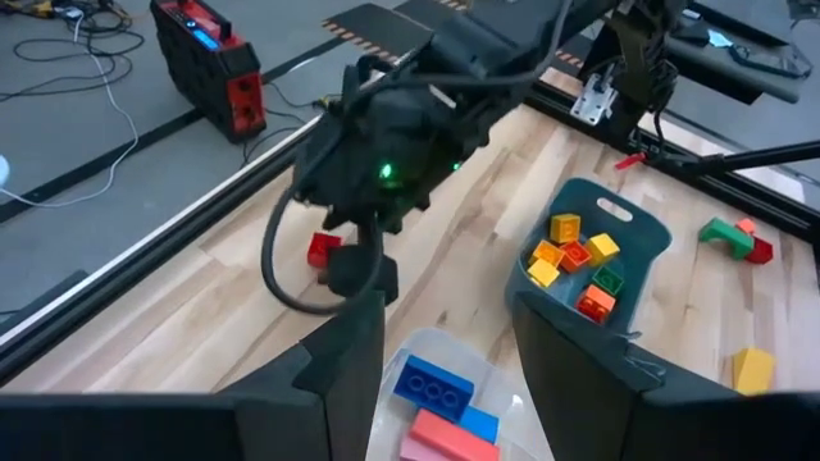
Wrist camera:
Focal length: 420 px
<question>wrist cam: the red-orange bar at x=433, y=430 above or below the jaws' center line, how far
Give it in cm.</question>
<answer>Down 22.2 cm.</answer>
<question>Determine if the end effector, advanced 11 cm along its pointing direction, would still be short of the red-orange bar at x=433, y=430. Reply YES or NO.</question>
<answer>YES.</answer>
